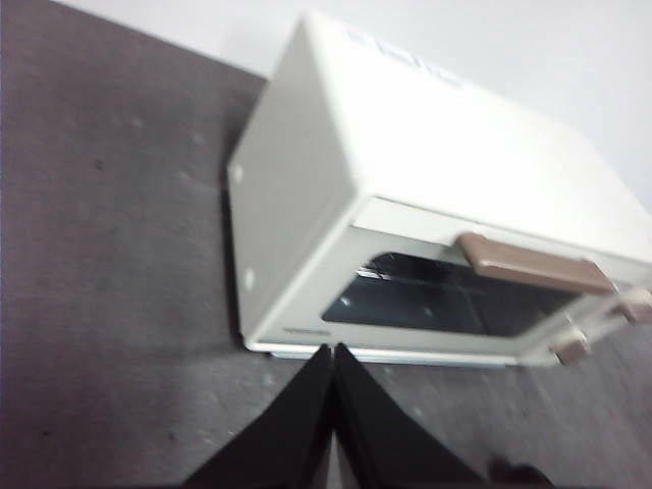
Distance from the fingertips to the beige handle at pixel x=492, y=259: 7.1 inches.
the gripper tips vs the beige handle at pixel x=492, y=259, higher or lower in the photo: Lower.
